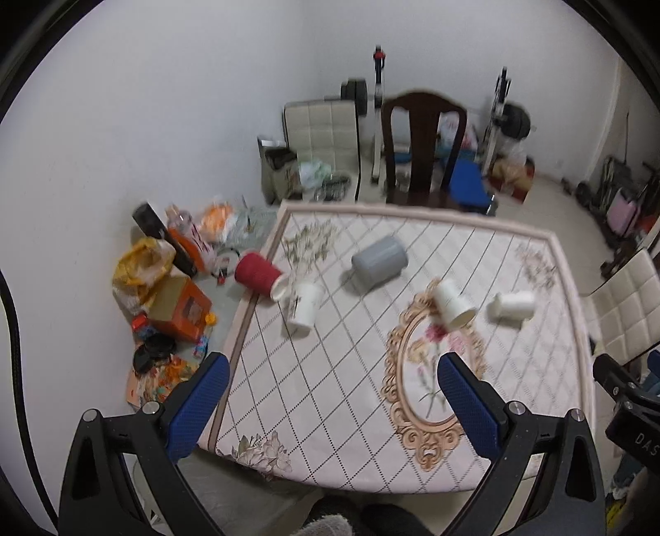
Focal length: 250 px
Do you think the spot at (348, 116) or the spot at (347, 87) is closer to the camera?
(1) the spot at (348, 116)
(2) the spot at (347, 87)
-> 1
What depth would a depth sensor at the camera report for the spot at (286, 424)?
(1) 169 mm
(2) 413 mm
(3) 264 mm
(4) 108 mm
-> 2
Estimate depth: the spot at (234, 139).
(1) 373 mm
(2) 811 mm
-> 2
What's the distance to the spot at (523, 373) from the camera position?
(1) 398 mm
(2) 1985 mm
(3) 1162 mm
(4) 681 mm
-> 1
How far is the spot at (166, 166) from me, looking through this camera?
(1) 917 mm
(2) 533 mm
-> 2
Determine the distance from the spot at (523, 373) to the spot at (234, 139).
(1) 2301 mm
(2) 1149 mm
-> 2
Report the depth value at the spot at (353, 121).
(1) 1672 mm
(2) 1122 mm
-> 2
